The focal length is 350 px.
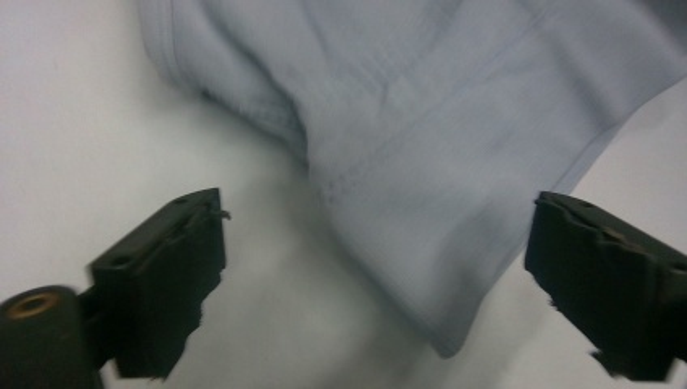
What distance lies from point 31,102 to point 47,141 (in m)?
0.02

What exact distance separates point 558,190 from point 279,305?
118mm

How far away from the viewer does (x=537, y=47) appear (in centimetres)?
14.8

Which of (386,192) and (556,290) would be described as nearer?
(556,290)

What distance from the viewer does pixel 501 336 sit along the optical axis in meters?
0.12

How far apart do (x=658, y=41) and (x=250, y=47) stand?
0.574ft

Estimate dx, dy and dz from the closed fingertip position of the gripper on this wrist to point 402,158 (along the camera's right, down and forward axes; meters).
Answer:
(0.009, -0.018, 0.000)

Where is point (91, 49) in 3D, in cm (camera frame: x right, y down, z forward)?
(-10.9, -6.3, 15.1)

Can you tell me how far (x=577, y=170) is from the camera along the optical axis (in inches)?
5.79

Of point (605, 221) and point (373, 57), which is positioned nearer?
point (605, 221)

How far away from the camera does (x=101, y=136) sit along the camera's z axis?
0.14 metres

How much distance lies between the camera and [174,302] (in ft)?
0.23

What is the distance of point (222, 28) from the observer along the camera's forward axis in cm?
11.6

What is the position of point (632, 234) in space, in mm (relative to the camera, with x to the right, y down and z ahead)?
(59, 8, 70)

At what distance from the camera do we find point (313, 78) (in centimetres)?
11.4

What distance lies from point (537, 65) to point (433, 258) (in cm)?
10.0

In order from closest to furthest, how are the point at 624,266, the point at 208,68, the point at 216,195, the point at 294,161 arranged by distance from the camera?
the point at 624,266 → the point at 216,195 → the point at 208,68 → the point at 294,161

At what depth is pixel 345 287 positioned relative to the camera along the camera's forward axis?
0.12 metres

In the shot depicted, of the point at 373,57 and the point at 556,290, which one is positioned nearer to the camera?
the point at 556,290

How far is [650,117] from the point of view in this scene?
0.540 feet

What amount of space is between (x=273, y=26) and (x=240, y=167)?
0.169 feet

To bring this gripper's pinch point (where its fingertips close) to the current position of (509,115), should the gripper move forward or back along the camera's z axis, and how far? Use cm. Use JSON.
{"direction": "forward", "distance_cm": 2.7}

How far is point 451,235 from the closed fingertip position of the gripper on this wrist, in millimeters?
26

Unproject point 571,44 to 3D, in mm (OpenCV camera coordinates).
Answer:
(99, -65, 150)

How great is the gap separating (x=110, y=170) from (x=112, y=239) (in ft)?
0.09

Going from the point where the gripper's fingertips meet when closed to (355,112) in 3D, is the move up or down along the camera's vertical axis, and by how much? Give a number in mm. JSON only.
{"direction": "up", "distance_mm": 33}

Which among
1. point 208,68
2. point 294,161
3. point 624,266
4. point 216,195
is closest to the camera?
point 624,266
